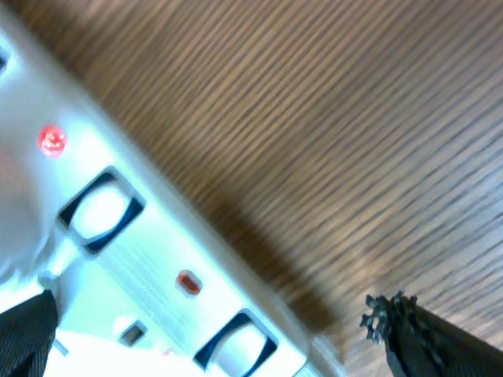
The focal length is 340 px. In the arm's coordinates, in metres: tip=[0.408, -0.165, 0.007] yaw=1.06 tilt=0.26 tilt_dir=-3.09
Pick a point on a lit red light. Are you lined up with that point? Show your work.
Lit red light: pixel (51, 139)
Where the gripper would land: (220, 312)
Error right in the image ≈ -0.046 m
Error up in the image ≈ 0.048 m
Image right, in the arm's axes = (cos(yaw), sin(yaw)) = (cos(1.06), sin(1.06)) = (0.489, 0.872)
Image up, in the arm's axes = (-sin(yaw), cos(yaw)) = (-0.872, 0.489)
Move = error right · image right + error up · image up = -0.046 · (0.489, 0.872) + 0.048 · (-0.872, 0.489) = (-0.064, -0.017) m
New position = tip + move = (0.408, -0.165) + (-0.064, -0.017) = (0.344, -0.182) m
Distance to move = √((-0.064)² + (-0.017)²) = 0.066 m
Lined up (within 0.02 m)? 0.066 ≥ 0.02, so no
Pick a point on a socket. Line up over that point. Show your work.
Socket: pixel (129, 262)
Where the gripper would land: (220, 312)
Error right in the image ≈ -0.025 m
Error up in the image ≈ 0.014 m
Image right, in the arm's axes = (cos(yaw), sin(yaw)) = (cos(1.06), sin(1.06)) = (0.489, 0.872)
Image up, in the arm's axes = (-sin(yaw), cos(yaw)) = (-0.872, 0.489)
Move = error right · image right + error up · image up = -0.025 · (0.489, 0.872) + 0.014 · (-0.872, 0.489) = (-0.024, -0.015) m
New position = tip + move = (0.408, -0.165) + (-0.024, -0.015) = (0.384, -0.180) m
Distance to move = √((-0.024)² + (-0.015)²) = 0.028 m
Lined up to begin with (within 0.02 m)? 0.028 ≥ 0.02, so no
